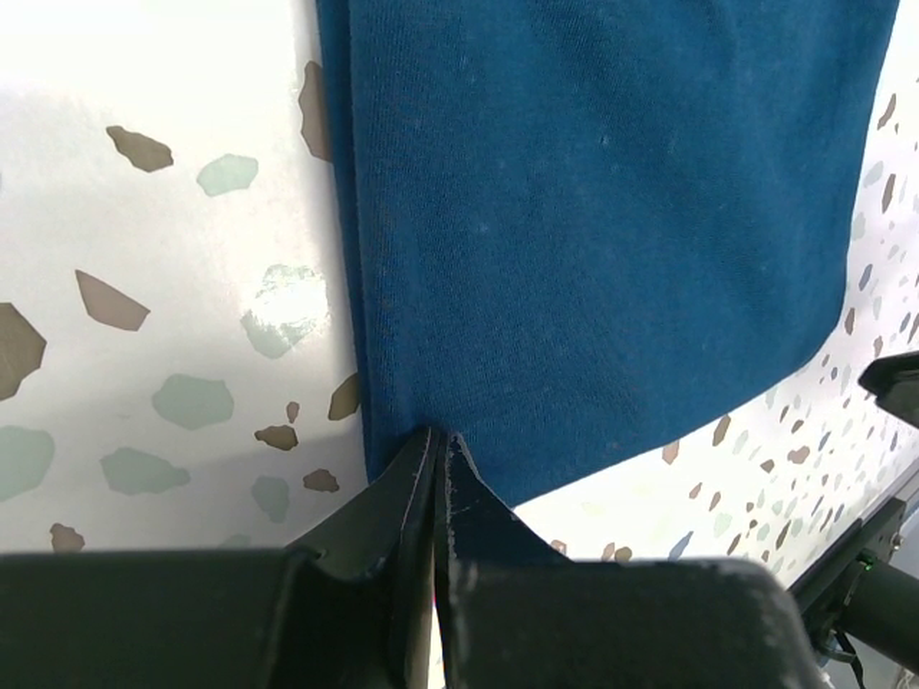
The navy cloth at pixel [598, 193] is located 0.08m from the end effector's fingertips.
